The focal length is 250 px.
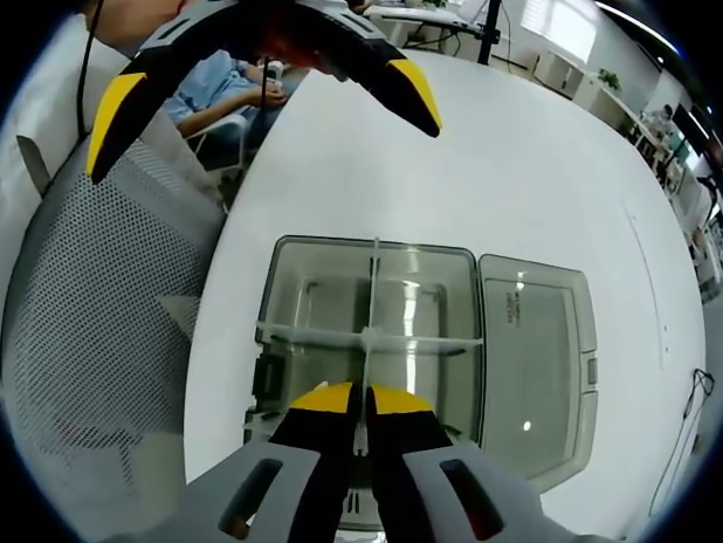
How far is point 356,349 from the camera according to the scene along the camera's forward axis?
147 mm

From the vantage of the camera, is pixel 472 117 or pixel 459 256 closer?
pixel 459 256

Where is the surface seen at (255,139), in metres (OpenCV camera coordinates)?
(-0.363, -0.454, 0.711)

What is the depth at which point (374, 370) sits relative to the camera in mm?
149

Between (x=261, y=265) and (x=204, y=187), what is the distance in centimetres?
19.2

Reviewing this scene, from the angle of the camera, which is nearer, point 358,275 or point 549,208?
point 358,275

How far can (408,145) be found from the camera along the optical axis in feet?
0.79

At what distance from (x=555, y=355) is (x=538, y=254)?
98 millimetres

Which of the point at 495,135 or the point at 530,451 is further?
the point at 495,135

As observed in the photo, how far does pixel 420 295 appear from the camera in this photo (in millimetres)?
169

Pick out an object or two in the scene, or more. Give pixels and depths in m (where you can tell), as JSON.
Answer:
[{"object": "open plastic box", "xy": [308, 293], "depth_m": 0.171}, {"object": "lid", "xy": [536, 339], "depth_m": 0.130}, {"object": "clear divider", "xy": [374, 283]}]

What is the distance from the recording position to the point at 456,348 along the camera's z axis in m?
0.12

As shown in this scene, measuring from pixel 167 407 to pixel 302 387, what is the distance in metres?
0.13

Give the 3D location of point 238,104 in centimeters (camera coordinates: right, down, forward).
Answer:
(-41.0, -55.8, 61.3)

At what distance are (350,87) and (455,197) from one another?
262 millimetres

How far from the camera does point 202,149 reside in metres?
0.66

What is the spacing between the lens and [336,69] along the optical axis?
0.367ft

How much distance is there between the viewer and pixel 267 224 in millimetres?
198
